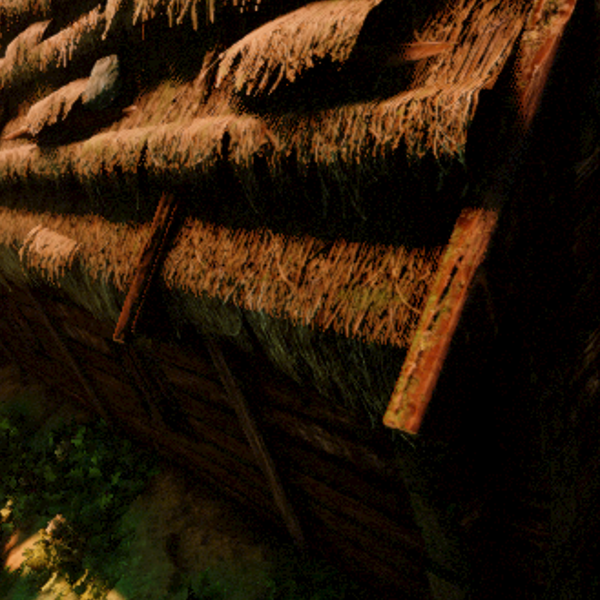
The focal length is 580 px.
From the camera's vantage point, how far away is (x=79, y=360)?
7716 mm

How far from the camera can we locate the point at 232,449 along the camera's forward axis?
18.5 feet

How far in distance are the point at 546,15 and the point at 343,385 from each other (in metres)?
1.66

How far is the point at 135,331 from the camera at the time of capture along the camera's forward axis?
3622mm

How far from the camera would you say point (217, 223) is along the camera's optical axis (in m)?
3.52

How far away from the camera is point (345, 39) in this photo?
2.85m

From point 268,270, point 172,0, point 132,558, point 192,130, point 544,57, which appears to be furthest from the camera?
point 132,558

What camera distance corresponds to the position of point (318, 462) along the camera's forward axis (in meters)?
4.52

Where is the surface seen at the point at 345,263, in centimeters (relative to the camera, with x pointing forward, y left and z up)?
(282, -19, 15)

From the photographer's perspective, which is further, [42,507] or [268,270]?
[42,507]

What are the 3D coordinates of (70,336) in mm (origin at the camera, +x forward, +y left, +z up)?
(7356, 3040, -484)

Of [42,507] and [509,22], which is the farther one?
[42,507]

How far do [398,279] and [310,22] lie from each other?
1350 millimetres

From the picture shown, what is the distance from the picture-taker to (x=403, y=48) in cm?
284

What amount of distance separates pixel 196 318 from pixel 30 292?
4483 mm

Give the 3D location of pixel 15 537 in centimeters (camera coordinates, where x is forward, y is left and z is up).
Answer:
(785, 426, -355)

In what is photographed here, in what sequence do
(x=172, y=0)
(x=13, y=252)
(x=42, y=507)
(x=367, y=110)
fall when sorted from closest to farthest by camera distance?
(x=367, y=110), (x=172, y=0), (x=13, y=252), (x=42, y=507)

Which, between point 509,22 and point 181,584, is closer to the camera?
point 509,22

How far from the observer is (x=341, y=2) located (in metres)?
3.13

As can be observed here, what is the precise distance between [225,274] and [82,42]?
311 centimetres

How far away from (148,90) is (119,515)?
5.19 m

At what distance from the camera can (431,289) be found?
242 centimetres

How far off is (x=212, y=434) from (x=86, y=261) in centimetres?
226
